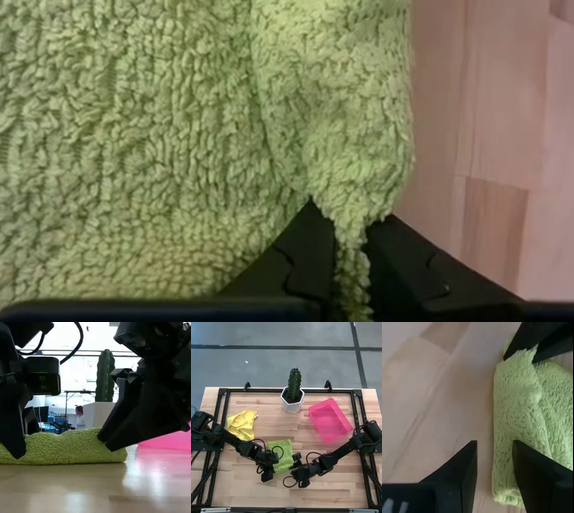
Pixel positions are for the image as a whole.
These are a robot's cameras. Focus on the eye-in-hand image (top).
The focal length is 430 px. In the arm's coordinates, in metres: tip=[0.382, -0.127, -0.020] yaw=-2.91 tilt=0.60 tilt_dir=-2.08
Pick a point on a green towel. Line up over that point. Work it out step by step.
Green towel: at (349, 245)
Where the gripper would land: (348, 216)
Error right in the picture ~ -0.013 m
Error up in the picture ~ -0.003 m
Picture right, in the arm's axes = (cos(yaw), sin(yaw)) = (cos(-2.91), sin(-2.91)) = (-0.973, -0.230)
Picture up, in the arm's axes = (-sin(yaw), cos(yaw)) = (0.230, -0.973)
Move = error right * picture right + error up * picture up = -0.013 * (-0.973, -0.230) + (-0.003) * (0.230, -0.973) = (0.012, 0.006) m
Target = tip + move = (0.382, -0.127) + (0.012, 0.006) = (0.394, -0.121) m
Length of the move = sqrt(0.012**2 + 0.006**2) = 0.013 m
Already lined up (within 0.02 m)? 0.013 < 0.02, so yes
